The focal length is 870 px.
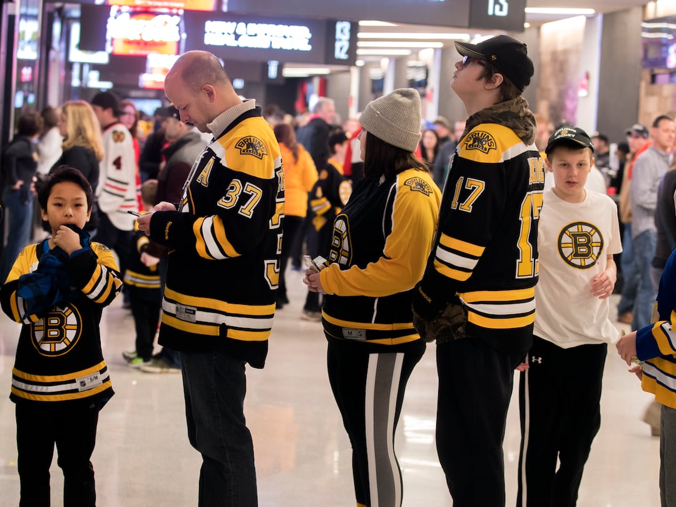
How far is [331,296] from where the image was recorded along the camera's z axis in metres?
2.93

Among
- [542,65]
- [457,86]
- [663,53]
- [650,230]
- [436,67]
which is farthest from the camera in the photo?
[436,67]

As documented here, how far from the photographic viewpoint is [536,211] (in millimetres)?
2652

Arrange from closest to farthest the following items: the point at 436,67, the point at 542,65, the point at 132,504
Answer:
the point at 132,504
the point at 542,65
the point at 436,67

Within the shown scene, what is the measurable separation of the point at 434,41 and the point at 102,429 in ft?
53.7

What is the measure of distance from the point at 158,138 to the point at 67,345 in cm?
440

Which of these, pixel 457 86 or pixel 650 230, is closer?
pixel 457 86

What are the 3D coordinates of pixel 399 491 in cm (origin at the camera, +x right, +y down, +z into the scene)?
(21, 79, 288)

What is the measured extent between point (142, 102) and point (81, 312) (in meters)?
40.4

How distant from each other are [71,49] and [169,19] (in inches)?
279

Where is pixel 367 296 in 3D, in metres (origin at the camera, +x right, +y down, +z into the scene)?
(0.09, 0.14, 2.81)

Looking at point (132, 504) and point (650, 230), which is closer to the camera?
point (132, 504)

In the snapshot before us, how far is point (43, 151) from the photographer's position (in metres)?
8.46

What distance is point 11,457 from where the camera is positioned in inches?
157

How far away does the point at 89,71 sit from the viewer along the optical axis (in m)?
21.7

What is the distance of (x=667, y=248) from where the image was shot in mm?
5893

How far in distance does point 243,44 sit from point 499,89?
7511 millimetres

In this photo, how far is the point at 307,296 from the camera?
7.89 m

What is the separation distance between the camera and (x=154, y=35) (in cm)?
1058

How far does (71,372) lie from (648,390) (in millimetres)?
1907

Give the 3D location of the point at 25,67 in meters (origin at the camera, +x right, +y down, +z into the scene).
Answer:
(-3.43, -2.04, 9.55)

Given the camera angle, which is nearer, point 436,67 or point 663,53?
point 663,53

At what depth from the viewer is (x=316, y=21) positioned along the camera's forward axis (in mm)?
9942
